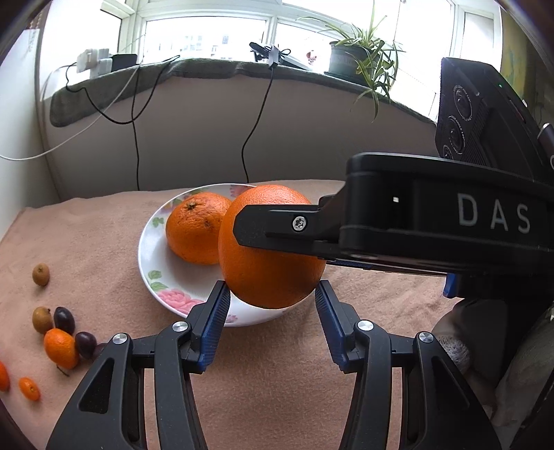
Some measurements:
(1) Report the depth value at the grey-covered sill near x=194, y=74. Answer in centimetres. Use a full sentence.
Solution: In camera coordinates, the grey-covered sill near x=194, y=74 has a depth of 28.9 centimetres.
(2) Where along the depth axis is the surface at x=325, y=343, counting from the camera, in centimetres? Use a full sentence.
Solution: The depth of the surface at x=325, y=343 is 15.8 centimetres.
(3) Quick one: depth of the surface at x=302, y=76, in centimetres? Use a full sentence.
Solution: Relative to the camera, the surface at x=302, y=76 sits at a depth of 34.7 centimetres.
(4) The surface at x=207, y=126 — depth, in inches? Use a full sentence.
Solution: The estimated depth of the surface at x=207, y=126 from the camera is 14.3 inches.
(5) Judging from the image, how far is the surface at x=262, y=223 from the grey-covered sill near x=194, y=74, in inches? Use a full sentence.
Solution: A straight line from the surface at x=262, y=223 to the grey-covered sill near x=194, y=74 would be 14.6 inches long.
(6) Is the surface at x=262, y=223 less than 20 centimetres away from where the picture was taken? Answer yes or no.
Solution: Yes
